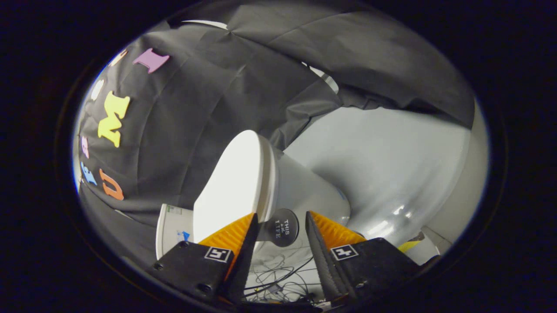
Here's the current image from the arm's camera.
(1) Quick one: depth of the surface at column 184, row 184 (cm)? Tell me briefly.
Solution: Estimated at 87.2 centimeters.
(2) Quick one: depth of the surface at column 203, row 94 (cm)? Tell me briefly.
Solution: Estimated at 66.8 centimeters.
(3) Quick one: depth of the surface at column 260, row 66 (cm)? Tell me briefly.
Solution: Estimated at 68.0 centimeters.
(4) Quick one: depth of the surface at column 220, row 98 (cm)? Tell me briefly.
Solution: Estimated at 73.3 centimeters.
